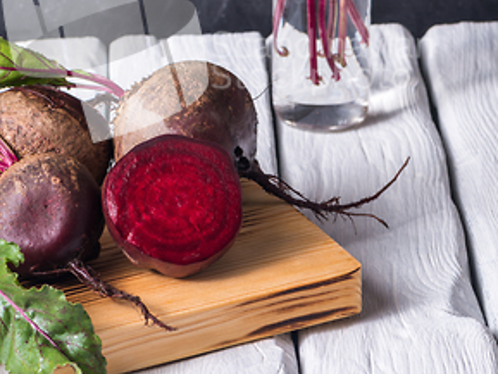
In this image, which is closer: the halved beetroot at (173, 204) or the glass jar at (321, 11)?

The halved beetroot

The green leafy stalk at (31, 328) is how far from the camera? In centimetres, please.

59.2cm

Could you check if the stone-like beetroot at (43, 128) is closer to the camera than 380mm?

No

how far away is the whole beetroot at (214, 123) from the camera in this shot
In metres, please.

0.684m

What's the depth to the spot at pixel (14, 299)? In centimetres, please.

59.9cm

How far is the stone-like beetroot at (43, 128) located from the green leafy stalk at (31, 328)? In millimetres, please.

123mm

